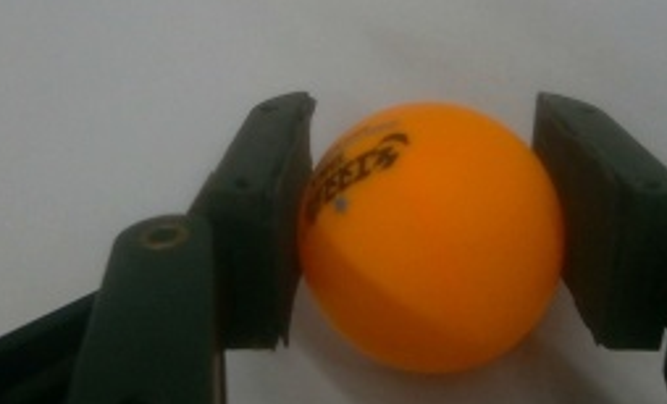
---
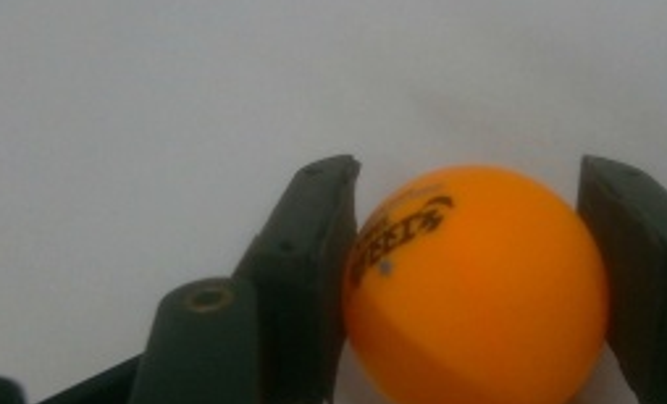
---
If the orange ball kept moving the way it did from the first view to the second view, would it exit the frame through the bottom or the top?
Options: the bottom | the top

the bottom

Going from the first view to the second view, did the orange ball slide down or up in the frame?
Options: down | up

down

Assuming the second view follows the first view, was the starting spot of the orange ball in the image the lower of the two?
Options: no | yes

no

